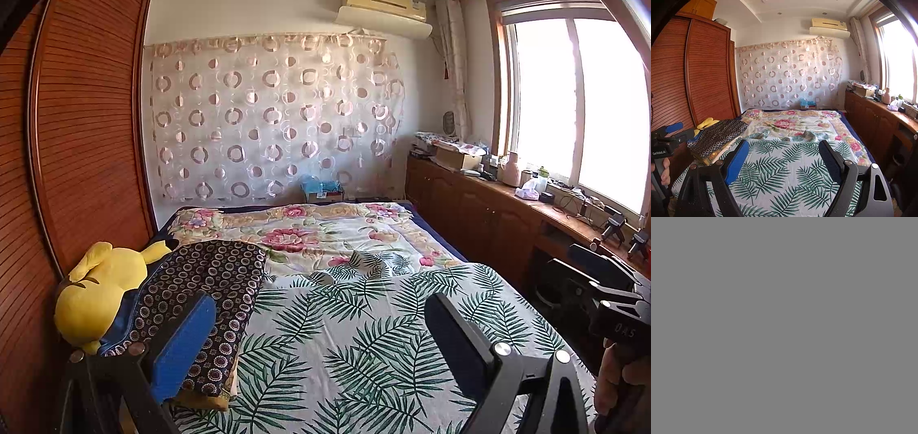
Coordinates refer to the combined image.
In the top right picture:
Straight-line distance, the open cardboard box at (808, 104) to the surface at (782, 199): 188cm.
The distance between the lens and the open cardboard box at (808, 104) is 196cm.
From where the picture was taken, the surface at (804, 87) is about 199cm away.
